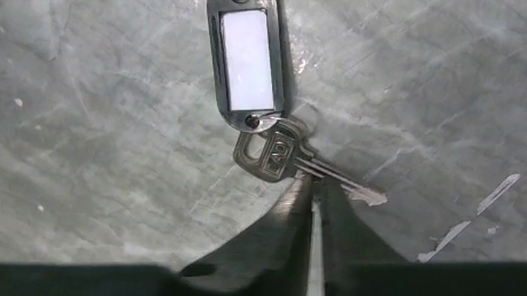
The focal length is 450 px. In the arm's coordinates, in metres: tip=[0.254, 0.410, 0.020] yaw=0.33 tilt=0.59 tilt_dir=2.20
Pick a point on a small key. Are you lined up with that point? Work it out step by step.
Small key: pixel (285, 155)
Spot straight below the gripper: (318, 181)
Error right in the picture ≈ -0.010 m
Error up in the picture ≈ 0.010 m
Picture right, in the arm's axes = (cos(yaw), sin(yaw)) = (cos(0.33), sin(0.33)) = (0.946, 0.324)
Picture up, in the arm's axes = (-sin(yaw), cos(yaw)) = (-0.324, 0.946)
Move = error right * picture right + error up * picture up = -0.010 * (0.946, 0.324) + 0.010 * (-0.324, 0.946) = (-0.013, 0.006) m
New position = tip + move = (0.254, 0.410) + (-0.013, 0.006) = (0.241, 0.416) m
Length of the move = sqrt((-0.013)^2 + 0.006^2) = 0.014 m
Lined up (within 0.02 m)? 0.014 < 0.02, so yes
